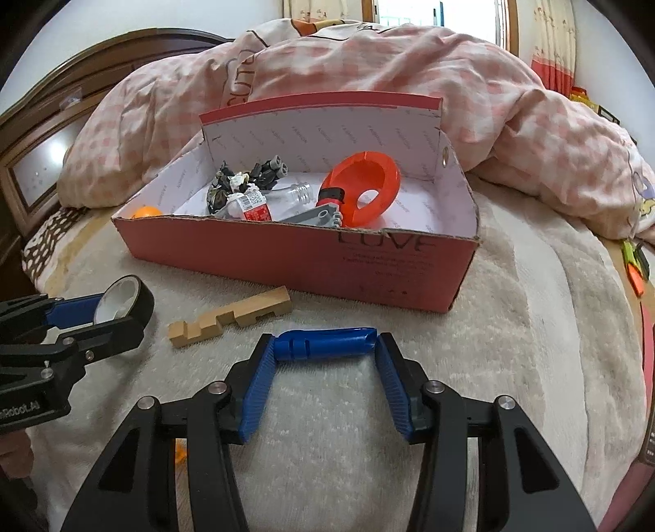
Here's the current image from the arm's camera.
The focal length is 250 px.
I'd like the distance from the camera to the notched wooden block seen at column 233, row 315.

13.3cm.

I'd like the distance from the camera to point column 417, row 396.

7.3cm.

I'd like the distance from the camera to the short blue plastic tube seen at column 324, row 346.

11.3cm.

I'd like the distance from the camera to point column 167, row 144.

26.8cm.

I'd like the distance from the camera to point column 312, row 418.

10.0cm.

